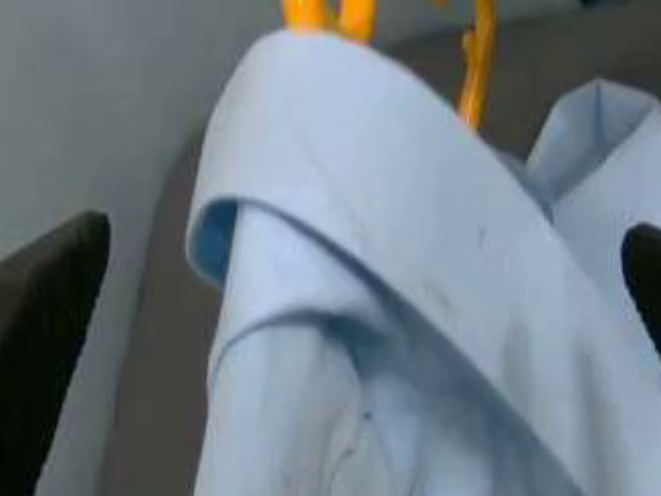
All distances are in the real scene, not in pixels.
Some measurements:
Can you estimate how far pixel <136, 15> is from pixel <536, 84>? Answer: Roughly 42.3 cm.
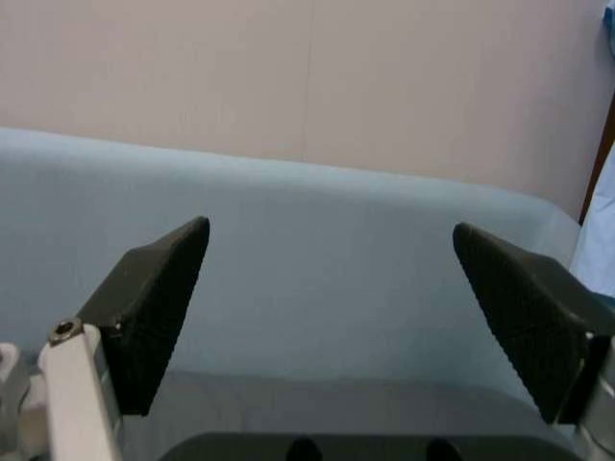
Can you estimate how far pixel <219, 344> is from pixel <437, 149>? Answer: Roughly 37.6 cm.
